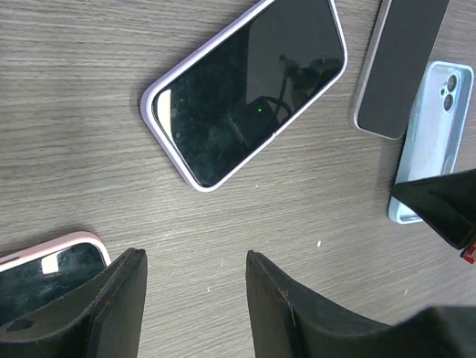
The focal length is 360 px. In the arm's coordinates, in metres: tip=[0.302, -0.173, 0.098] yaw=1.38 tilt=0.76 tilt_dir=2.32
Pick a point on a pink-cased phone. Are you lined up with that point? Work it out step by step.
Pink-cased phone: pixel (55, 246)
Where the gripper would land if lowered straight down: (128, 207)
Offset right in the picture ~ -0.045 m
Offset up in the picture ~ -0.013 m
Picture right, in the arm's axes = (cos(yaw), sin(yaw)) = (cos(1.38), sin(1.38)) = (0.190, 0.982)
Picture up, in the arm's axes = (-sin(yaw), cos(yaw)) = (-0.982, 0.190)
Move = offset right * picture right + offset up * picture up = -0.045 * (0.190, 0.982) + (-0.013) * (-0.982, 0.190) = (0.004, -0.047) m
Target = tip + move = (0.302, -0.173) + (0.004, -0.047) = (0.306, -0.220) m
Length of the move = sqrt(0.004**2 + (-0.047)**2) = 0.047 m
Lined up (within 0.02 m)? 0.047 >= 0.02, so no
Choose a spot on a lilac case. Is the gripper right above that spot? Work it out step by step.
Lilac case: pixel (152, 91)
Where the gripper would land if lowered straight down: (128, 207)
Offset right in the picture ~ 0.013 m
Offset up in the picture ~ 0.067 m
Picture right, in the arm's axes = (cos(yaw), sin(yaw)) = (cos(1.38), sin(1.38)) = (0.190, 0.982)
Picture up, in the arm's axes = (-sin(yaw), cos(yaw)) = (-0.982, 0.190)
Move = offset right * picture right + offset up * picture up = 0.013 * (0.190, 0.982) + 0.067 * (-0.982, 0.190) = (-0.063, 0.025) m
Target = tip + move = (0.302, -0.173) + (-0.063, 0.025) = (0.239, -0.148) m
Length of the move = sqrt((-0.063)**2 + 0.025**2) = 0.068 m
Lined up (within 0.02 m)? 0.068 >= 0.02, so no
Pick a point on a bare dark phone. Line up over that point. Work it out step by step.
Bare dark phone: pixel (409, 17)
Where the gripper would land if lowered straight down: (128, 207)
Offset right in the picture ~ 0.233 m
Offset up in the picture ~ 0.128 m
Picture right, in the arm's axes = (cos(yaw), sin(yaw)) = (cos(1.38), sin(1.38)) = (0.190, 0.982)
Picture up, in the arm's axes = (-sin(yaw), cos(yaw)) = (-0.982, 0.190)
Move = offset right * picture right + offset up * picture up = 0.233 * (0.190, 0.982) + 0.128 * (-0.982, 0.190) = (-0.081, 0.253) m
Target = tip + move = (0.302, -0.173) + (-0.081, 0.253) = (0.221, 0.080) m
Length of the move = sqrt((-0.081)**2 + 0.253**2) = 0.266 m
Lined up to begin with (within 0.02 m)? 0.266 >= 0.02, so no
